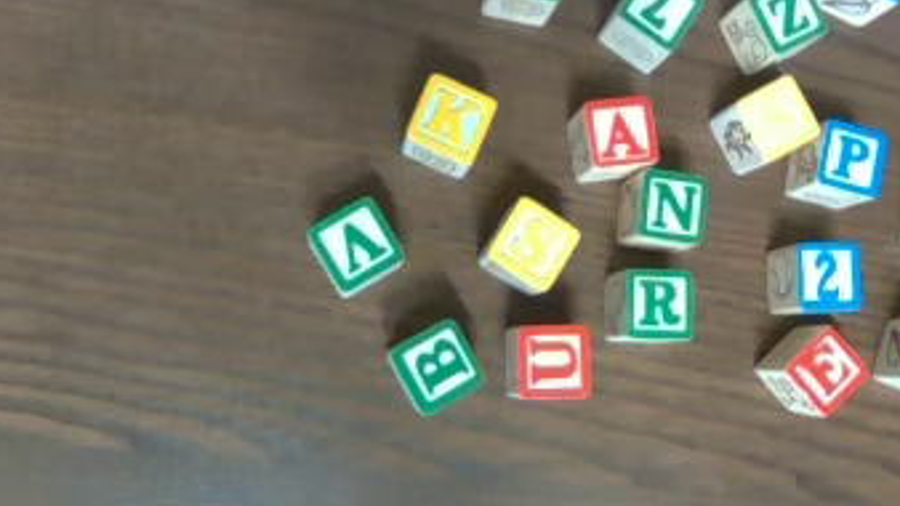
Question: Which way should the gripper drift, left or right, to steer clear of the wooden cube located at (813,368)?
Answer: Left.

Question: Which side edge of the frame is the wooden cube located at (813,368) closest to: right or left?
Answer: Right.

